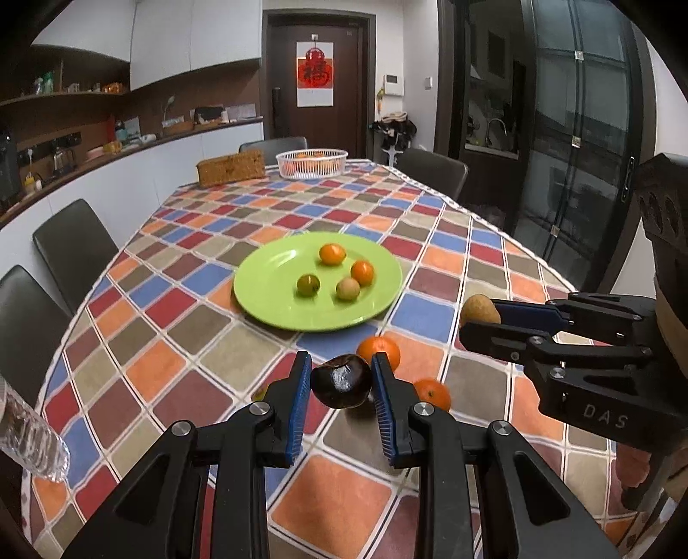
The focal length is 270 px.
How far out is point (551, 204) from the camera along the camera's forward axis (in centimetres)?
101.8

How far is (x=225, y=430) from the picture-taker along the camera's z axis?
0.07 metres

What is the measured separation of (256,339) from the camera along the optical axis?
10.75 inches

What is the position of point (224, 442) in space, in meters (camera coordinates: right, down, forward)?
(-0.033, 0.043, 0.061)

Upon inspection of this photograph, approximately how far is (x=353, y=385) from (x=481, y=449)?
6.2 cm

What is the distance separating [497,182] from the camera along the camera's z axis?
6.672ft

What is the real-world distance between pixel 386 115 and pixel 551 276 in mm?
2201

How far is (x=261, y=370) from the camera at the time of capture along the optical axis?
24.0 cm

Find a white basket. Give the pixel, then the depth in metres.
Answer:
(312, 162), 0.809 metres

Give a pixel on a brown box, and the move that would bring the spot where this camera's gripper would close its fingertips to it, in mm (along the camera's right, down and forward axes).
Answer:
(231,169), offset (-395, -479, 694)

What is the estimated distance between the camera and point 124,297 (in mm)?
328

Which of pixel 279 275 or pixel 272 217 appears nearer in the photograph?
pixel 279 275

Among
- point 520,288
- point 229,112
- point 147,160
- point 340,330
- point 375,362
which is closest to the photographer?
point 375,362

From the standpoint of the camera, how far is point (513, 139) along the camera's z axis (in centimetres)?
224.5

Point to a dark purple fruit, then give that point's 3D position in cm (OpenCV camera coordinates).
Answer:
[341, 386], at (0.0, 4.1, 11.0)

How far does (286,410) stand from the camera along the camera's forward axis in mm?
81

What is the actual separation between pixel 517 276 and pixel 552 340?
13.60 inches

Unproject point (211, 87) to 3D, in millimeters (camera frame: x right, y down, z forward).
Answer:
(-1019, -1615, 1429)

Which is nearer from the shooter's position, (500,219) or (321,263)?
(321,263)

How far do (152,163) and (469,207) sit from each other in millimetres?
2620

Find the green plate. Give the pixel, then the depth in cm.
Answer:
(267, 275), 35.5 cm
